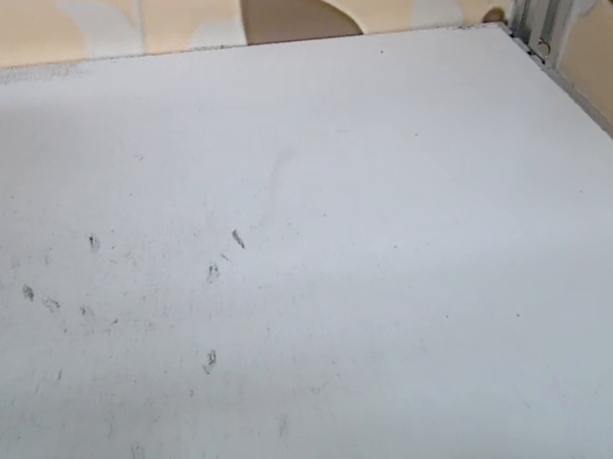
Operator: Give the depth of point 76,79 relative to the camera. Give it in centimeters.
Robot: roughly 40.4 cm
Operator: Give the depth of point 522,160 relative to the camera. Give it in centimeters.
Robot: roughly 34.8 cm
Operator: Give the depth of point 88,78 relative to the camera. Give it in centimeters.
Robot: roughly 40.6 cm
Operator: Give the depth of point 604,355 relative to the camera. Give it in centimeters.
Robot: roughly 25.6 cm
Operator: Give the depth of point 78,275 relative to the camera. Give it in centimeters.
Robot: roughly 27.8 cm
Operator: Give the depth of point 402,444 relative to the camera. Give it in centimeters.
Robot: roughly 22.5 cm
